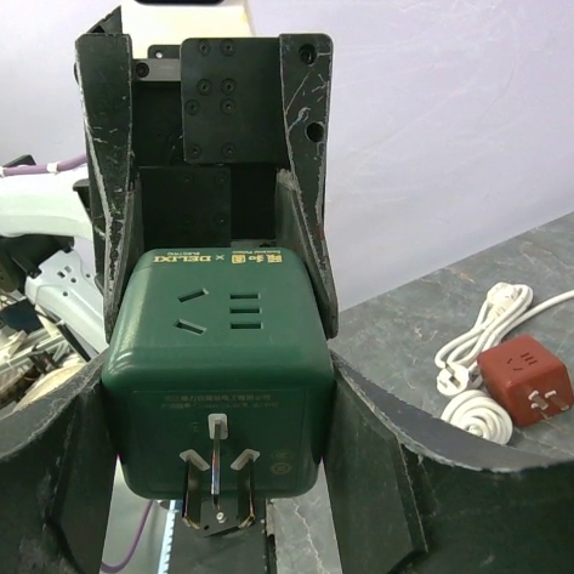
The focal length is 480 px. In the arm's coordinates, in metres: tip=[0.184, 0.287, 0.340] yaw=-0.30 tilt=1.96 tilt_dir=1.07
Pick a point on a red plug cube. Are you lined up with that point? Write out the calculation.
Red plug cube: at (528, 381)
Going straight down, the gripper lands at: (222, 358)
Error right in the image ≈ 0.172 m
Error up in the image ≈ 0.223 m (measured in the arm's xy plane; from this camera angle, the point appears below the landing spot)
Image right, in the arm's axes = (cos(yaw), sin(yaw)) = (cos(-0.30), sin(-0.30)) = (0.955, -0.296)
Image up, in the arm's axes = (-sin(yaw), cos(yaw)) = (0.296, 0.955)
Move = error right × image right + error up × image up = 0.172 × (0.955, -0.296) + 0.223 × (0.296, 0.955) = (0.230, 0.162) m
Target = tip + move = (0.184, 0.287) + (0.230, 0.162) = (0.414, 0.449) m
Distance to move = √(0.230² + 0.162²) = 0.281 m
Lined up (within 0.02 m)? 0.281 ≥ 0.02, so no
